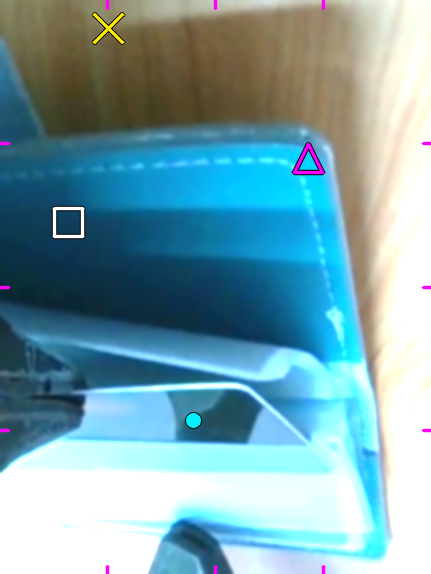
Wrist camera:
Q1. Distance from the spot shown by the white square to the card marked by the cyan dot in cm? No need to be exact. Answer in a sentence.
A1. My estimate is 5 cm.

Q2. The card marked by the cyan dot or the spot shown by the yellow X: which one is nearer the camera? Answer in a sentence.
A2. The closer one is the spot shown by the yellow X.

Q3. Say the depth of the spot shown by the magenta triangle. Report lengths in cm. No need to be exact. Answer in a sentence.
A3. The depth is 11 cm.

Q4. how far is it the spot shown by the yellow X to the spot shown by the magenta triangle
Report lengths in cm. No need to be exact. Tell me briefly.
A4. Straight line: 3 cm.

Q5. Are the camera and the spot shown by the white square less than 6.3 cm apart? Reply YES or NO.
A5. NO

